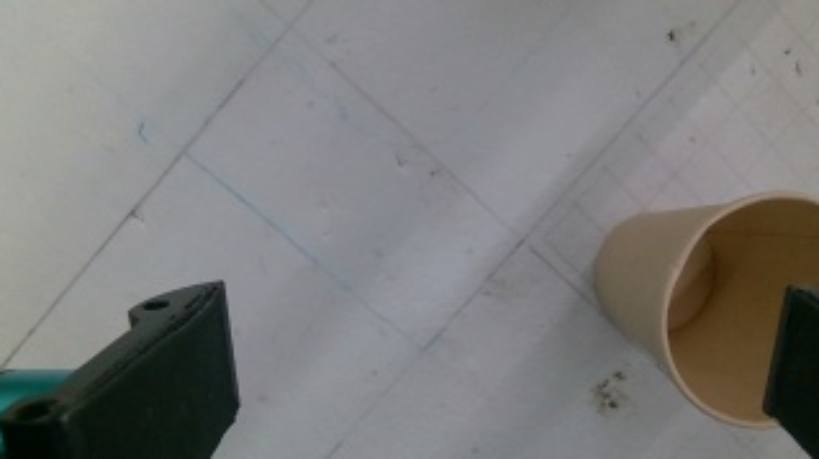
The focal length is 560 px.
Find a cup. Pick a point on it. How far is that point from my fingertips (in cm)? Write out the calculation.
Where the fingertips would meet: at (495, 306), depth ≈ 11.2 cm
Cup: at (743, 303), depth ≈ 22.5 cm
Ahead = object depth − fingertip depth = 22.5 − 11.2 = 11.3 cm
Right of the fingertips ≈ 11.2 cm
Down from the fingertips ≈ 0.6 cm
Straight-line distance = √(ahead² + right² + down²) = √(11.3² + 11.2² + 0.6²) = 15.9 cm
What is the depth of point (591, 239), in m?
0.236
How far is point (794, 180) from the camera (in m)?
0.243
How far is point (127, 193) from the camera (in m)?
0.213
